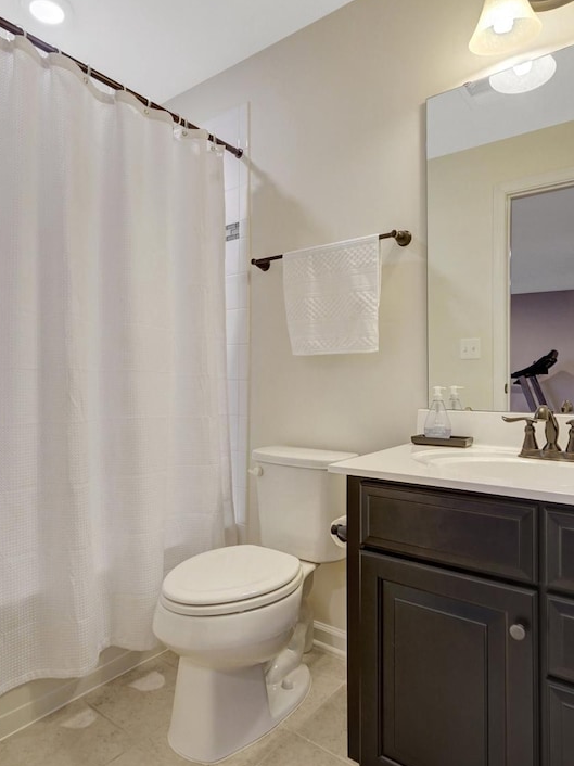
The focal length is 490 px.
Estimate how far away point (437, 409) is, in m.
1.495
